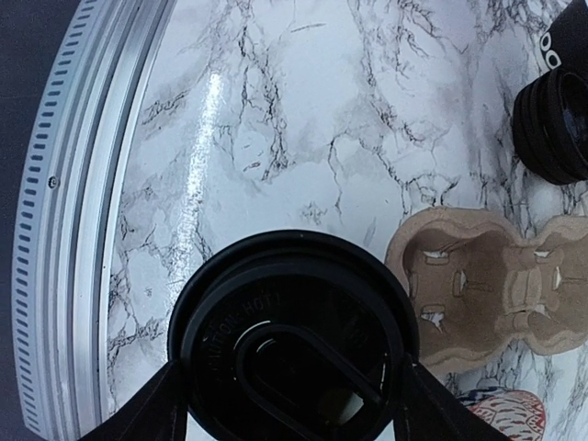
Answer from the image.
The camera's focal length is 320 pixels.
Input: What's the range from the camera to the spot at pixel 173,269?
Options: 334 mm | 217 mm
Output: 217 mm
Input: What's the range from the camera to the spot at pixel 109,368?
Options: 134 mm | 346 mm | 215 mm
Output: 215 mm
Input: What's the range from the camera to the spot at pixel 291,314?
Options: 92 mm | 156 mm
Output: 92 mm
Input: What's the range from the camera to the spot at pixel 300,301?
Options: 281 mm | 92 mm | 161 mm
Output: 92 mm
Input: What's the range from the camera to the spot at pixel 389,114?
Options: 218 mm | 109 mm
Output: 218 mm
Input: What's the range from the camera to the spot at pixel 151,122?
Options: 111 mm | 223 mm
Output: 223 mm
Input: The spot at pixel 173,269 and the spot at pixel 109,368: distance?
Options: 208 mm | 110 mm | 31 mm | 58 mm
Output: 110 mm
